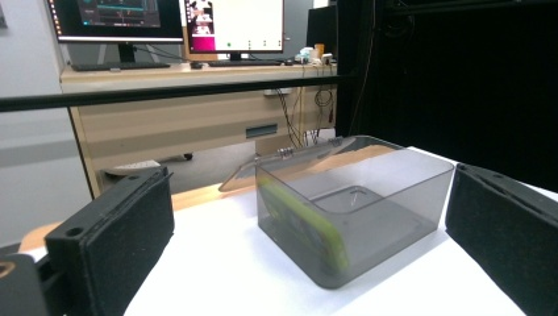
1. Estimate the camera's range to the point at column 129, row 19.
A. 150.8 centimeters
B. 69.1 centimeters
A
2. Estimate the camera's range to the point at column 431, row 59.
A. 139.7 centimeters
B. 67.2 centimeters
A
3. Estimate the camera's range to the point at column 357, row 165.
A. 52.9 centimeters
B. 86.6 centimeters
A
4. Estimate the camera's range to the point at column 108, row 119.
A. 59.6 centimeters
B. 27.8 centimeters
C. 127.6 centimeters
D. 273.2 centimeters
C
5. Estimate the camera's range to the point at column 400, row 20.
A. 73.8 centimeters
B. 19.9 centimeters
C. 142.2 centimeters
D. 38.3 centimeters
C
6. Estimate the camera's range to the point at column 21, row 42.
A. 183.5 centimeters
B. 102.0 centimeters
B
